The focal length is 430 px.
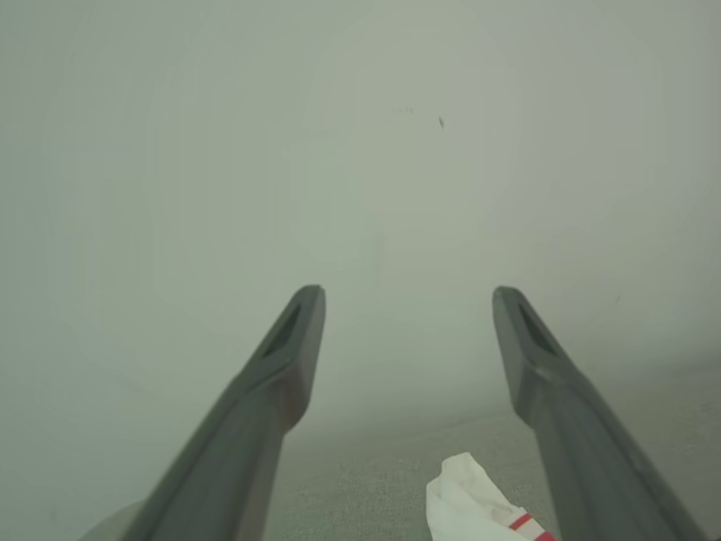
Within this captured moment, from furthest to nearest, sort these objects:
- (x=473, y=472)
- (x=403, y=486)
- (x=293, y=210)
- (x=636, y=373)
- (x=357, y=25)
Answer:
(x=636, y=373)
(x=293, y=210)
(x=357, y=25)
(x=403, y=486)
(x=473, y=472)

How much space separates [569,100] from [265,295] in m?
0.377

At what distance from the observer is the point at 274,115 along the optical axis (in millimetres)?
414

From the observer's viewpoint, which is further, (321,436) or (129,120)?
(321,436)

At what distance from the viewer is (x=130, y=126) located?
416mm

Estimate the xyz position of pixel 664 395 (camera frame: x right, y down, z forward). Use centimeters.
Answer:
(26.4, 10.9, 33.7)

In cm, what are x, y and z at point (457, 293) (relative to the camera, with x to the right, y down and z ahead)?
(11.1, 2.6, 47.4)

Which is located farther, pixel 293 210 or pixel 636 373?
pixel 636 373

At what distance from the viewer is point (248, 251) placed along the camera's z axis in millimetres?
456

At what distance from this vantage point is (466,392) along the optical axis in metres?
0.518

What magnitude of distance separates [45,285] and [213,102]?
0.272 metres

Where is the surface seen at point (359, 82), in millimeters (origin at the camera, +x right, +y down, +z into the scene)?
(0, -179, 405)

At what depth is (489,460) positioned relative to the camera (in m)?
0.310

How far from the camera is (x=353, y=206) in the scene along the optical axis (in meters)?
0.441

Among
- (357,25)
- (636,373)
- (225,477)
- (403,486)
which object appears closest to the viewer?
(225,477)

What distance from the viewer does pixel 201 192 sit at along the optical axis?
43.6 centimetres

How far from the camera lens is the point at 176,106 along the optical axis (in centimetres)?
41.1

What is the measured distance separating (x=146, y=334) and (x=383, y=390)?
0.281 meters

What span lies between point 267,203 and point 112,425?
0.346 metres

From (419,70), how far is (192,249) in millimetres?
292

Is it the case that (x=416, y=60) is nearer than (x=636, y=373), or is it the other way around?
(x=416, y=60)

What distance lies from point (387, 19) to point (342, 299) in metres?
0.281

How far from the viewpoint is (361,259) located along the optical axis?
46.0 centimetres
